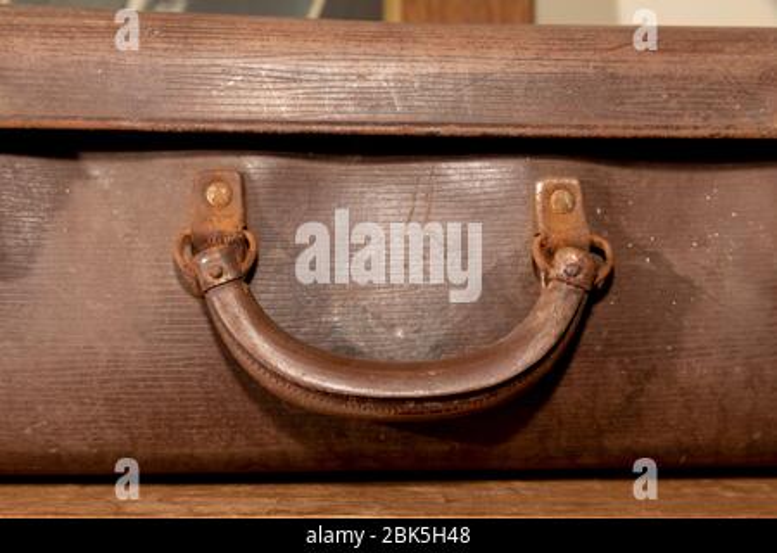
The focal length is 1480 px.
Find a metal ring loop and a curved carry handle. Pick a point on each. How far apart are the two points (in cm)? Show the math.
Metal ring loop: pixel (189, 260), depth ≈ 54.2 cm
Curved carry handle: pixel (382, 379), depth ≈ 51.8 cm
Gap across the image ≈ 8.3 cm
Depth gap = 54.2 - 51.8 = 2.4 cm
Distance = sqrt(gap across the image^2 + depth gap^2) = sqrt(8.3^2 + 2.4^2) = 8.6 cm
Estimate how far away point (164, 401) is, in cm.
55.0
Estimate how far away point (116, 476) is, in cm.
56.0
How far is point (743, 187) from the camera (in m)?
0.558
